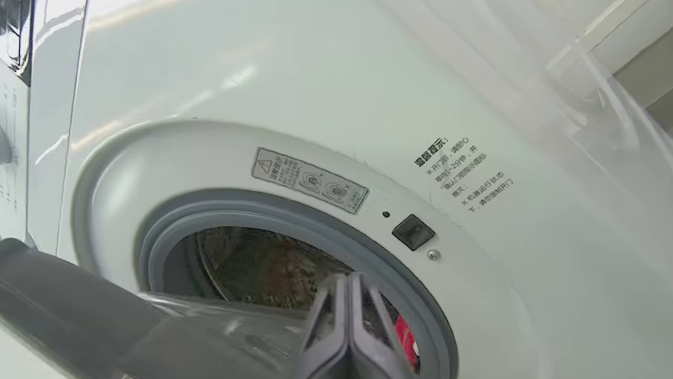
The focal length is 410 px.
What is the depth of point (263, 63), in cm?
20.4
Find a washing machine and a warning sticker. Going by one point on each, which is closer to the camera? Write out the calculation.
Washing machine: at (272, 110), depth: about 21.9 cm
Warning sticker: at (279, 169), depth: about 26.1 cm
Comparison: 21.9 < 26.1
Answer: washing machine
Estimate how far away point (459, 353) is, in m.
0.32
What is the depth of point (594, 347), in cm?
25.1
